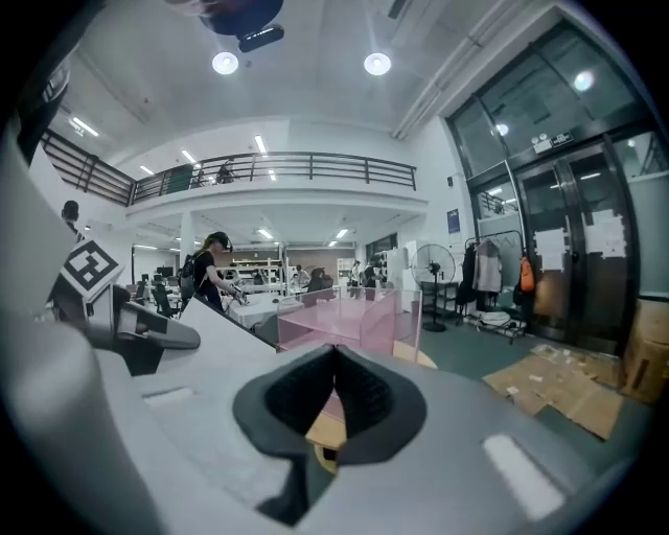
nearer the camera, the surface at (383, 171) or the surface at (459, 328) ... the surface at (459, 328)
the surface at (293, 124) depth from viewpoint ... 3.17 m
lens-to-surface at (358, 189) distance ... 2.98 m
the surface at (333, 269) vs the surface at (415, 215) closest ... the surface at (415, 215)
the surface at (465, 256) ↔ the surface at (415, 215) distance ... 1.96 m
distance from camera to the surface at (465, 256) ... 2.16 m
